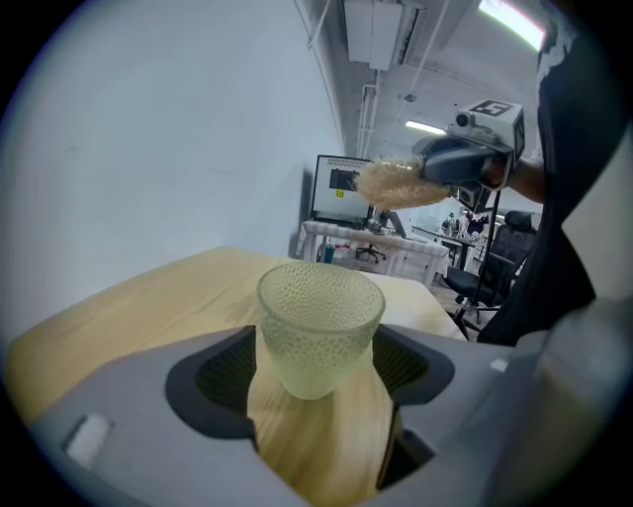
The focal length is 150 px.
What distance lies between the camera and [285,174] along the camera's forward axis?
30.81 inches

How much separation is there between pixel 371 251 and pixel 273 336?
306.6 centimetres

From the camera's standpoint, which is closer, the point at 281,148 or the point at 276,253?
the point at 281,148

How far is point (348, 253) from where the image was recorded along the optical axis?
2839 millimetres

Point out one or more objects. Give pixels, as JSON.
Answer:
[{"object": "dimpled pale-green cup", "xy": [318, 328]}]

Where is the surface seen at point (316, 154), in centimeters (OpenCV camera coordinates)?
(0.4, -88.6, 119.3)

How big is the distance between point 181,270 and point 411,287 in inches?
21.31

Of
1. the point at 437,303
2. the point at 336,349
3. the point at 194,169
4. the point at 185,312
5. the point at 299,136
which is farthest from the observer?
the point at 299,136

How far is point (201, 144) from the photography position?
28.9cm

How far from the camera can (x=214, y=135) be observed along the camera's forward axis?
12.35 inches

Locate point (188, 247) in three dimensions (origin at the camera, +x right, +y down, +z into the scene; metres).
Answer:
(-0.352, -0.018, 0.339)

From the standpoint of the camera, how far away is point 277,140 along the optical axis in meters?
0.620

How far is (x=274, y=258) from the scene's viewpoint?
1.368 feet

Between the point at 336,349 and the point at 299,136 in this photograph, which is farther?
the point at 299,136

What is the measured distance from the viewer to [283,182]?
78.1cm

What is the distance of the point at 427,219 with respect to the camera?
3216 millimetres

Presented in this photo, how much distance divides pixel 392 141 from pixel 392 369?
17.941 ft

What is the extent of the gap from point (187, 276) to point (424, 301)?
1.651ft
